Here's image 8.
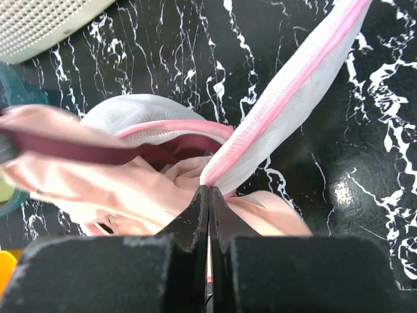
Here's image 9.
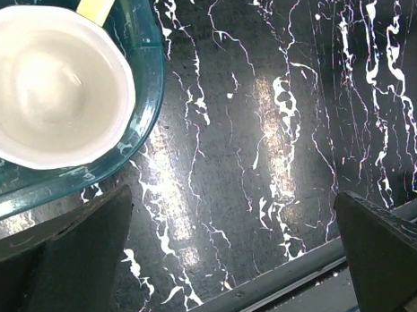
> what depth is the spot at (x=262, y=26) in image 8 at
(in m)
0.297
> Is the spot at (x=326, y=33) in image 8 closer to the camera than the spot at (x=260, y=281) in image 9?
yes
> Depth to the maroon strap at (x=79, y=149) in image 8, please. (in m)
0.144
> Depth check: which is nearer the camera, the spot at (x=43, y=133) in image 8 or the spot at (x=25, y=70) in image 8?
spot at (x=43, y=133) in image 8
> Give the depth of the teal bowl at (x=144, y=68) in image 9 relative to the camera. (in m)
0.231
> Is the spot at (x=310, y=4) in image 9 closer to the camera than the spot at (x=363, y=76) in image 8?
no
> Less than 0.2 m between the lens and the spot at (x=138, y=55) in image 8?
no
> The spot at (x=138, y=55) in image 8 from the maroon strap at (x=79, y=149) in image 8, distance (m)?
0.276
